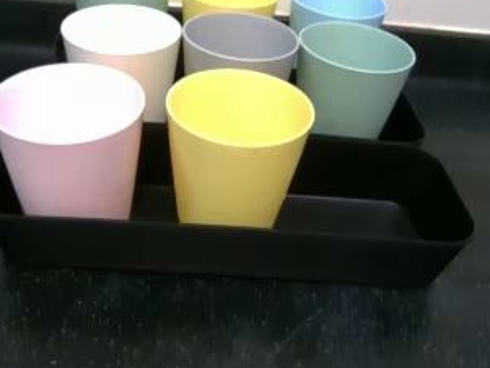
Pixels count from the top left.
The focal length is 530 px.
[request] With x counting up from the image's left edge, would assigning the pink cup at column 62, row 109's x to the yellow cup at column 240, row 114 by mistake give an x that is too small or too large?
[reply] Too small
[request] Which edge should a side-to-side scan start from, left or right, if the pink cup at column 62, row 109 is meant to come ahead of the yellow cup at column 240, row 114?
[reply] Left
